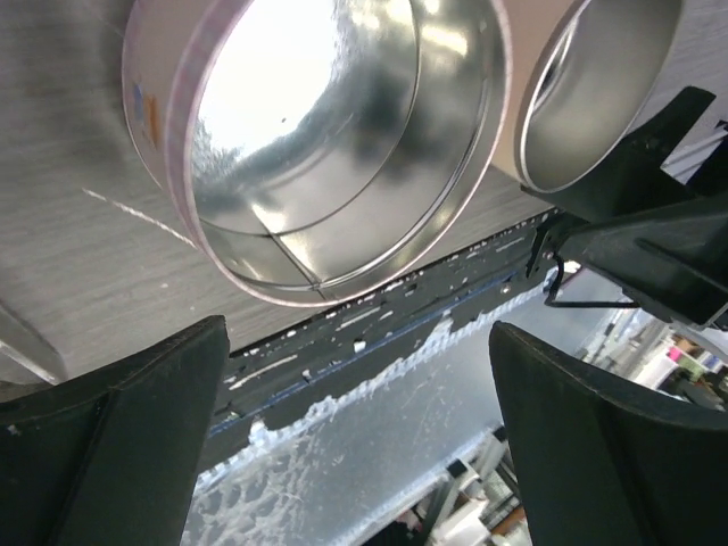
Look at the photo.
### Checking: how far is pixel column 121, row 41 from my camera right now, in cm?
approximately 15 cm

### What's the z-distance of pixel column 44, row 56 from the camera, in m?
approximately 0.14 m

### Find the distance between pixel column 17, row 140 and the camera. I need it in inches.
approximately 6 in

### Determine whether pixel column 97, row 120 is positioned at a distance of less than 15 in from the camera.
yes

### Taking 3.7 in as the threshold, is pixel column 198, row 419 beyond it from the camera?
yes

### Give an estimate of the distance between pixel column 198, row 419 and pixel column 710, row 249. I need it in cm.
approximately 24 cm

